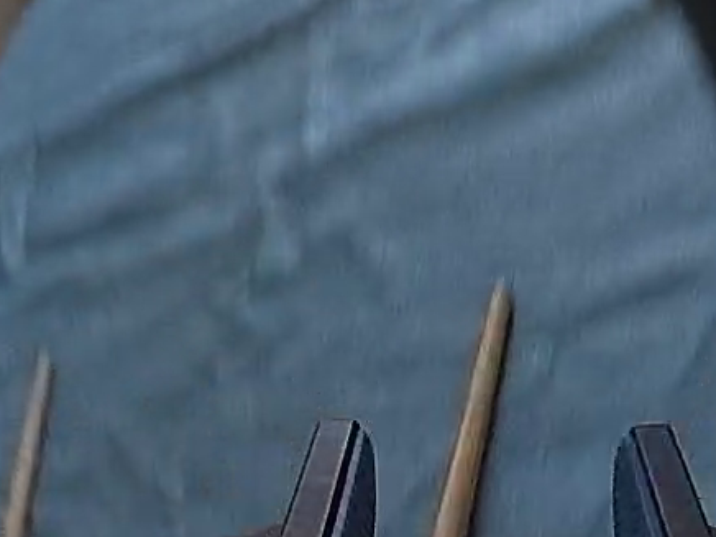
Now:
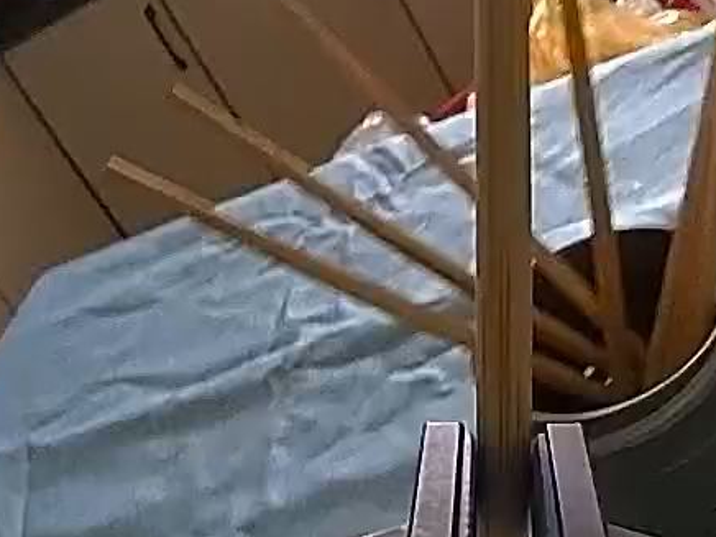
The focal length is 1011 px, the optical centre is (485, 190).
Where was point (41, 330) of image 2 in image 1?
[53, 18]
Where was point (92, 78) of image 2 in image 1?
out of view
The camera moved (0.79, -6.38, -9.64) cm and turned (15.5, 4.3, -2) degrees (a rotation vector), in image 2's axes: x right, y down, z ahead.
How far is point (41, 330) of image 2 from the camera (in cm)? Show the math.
Same point in image 1: (53, 18)
Lens distortion: too large to triangulate
Depth by eye ~ 68.3 cm
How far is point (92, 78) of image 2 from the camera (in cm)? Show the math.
Same point in image 1: out of view, so can't triangulate
Depth by eye ~ 170.3 cm
